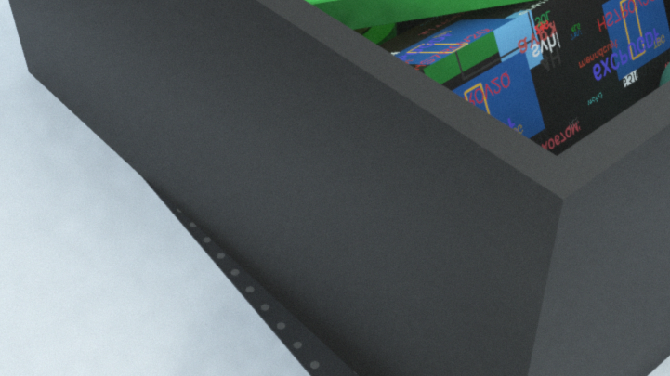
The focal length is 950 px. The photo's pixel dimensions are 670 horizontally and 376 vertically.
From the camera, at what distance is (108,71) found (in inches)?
19.49

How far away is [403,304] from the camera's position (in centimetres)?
36.5

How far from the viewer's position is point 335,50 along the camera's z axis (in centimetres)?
32.1

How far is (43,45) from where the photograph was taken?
55.9 centimetres

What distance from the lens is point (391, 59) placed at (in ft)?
1.04

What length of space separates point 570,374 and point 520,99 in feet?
0.45

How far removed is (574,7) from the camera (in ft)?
1.47

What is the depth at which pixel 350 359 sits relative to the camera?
1.398 ft

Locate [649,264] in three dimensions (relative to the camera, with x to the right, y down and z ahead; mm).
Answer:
(114, 28, 346)

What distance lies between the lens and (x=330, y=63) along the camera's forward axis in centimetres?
32.6

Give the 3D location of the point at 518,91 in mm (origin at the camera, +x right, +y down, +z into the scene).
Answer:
(84, -44, 433)

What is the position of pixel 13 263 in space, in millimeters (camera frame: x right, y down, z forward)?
(-163, 38, 483)

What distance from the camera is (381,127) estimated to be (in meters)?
0.32

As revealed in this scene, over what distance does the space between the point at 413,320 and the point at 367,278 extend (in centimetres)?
2.7
